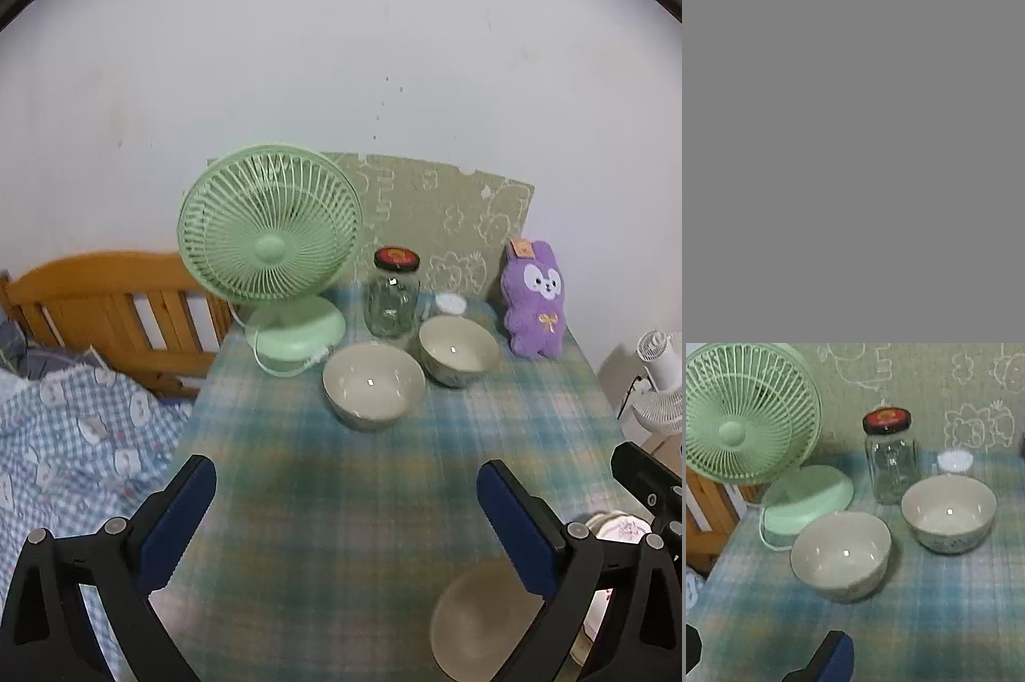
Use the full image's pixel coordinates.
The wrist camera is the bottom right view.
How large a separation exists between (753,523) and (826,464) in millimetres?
181

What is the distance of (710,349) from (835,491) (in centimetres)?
31.5

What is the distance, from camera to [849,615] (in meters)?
0.420

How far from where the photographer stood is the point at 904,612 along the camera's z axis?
405 millimetres

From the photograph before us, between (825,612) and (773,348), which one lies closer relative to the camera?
(773,348)

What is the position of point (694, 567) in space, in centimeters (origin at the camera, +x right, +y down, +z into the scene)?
(-51.3, 15.4, 101.9)

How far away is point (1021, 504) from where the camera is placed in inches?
19.72

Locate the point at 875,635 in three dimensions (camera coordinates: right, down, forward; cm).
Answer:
(1.9, 14.0, 39.0)

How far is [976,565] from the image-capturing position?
0.432 metres

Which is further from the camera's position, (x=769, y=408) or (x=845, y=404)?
(x=845, y=404)

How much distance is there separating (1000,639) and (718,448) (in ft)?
1.315

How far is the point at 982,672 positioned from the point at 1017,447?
41.8 cm

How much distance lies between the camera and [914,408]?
0.589 metres

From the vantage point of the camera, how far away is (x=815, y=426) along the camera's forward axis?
0.436 metres

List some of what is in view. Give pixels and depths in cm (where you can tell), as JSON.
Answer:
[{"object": "checked tablecloth", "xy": [1014, 577], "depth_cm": 40.4}, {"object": "green fan", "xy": [742, 419], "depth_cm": 38.9}, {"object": "glass jar", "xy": [890, 459]}]

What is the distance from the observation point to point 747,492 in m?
0.761

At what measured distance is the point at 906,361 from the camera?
1.769 feet
